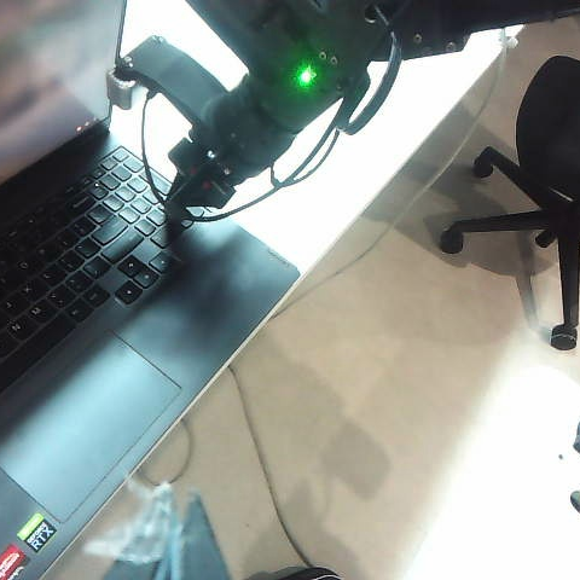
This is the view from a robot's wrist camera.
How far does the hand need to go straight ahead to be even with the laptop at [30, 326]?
284 millimetres.
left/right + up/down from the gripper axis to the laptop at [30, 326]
144 millimetres to the left; 145 millimetres down.
